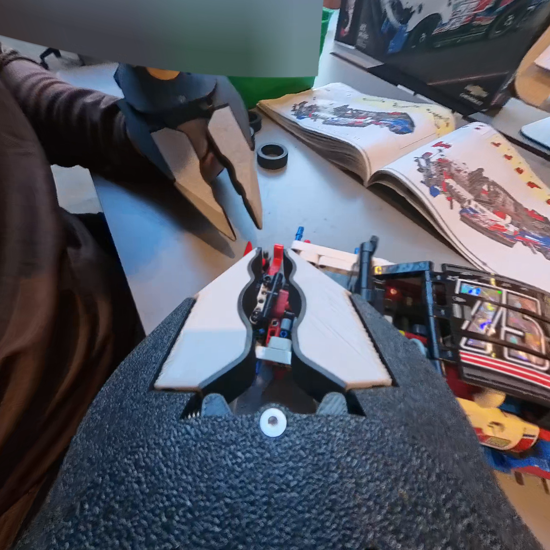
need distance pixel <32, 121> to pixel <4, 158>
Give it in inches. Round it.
4 inches
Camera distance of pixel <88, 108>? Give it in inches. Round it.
10 inches
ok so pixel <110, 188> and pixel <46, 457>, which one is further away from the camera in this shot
pixel <110, 188>
